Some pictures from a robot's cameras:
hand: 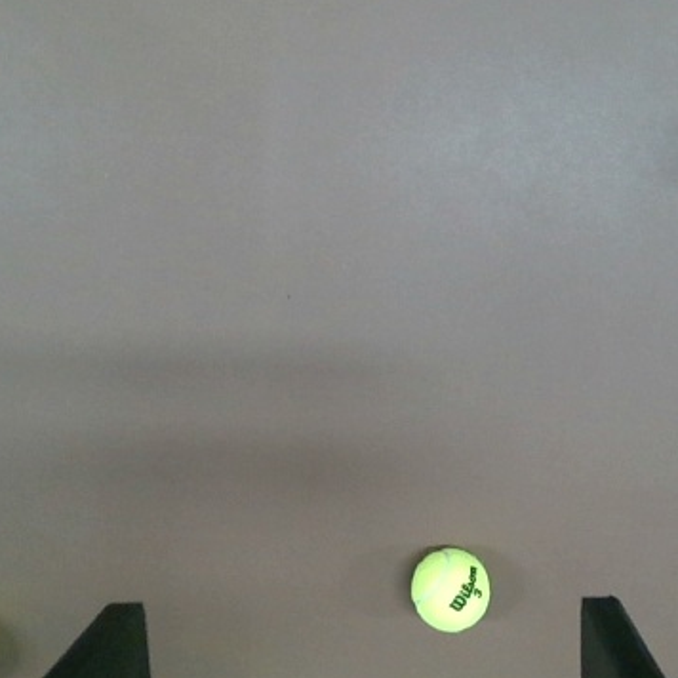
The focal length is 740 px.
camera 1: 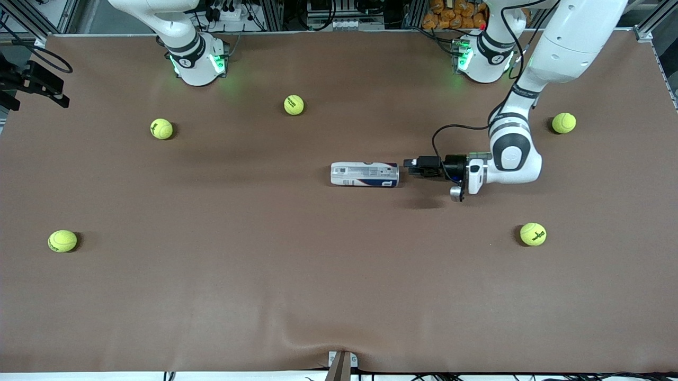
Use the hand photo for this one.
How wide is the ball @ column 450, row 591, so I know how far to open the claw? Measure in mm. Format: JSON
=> {"answer_mm": 70}
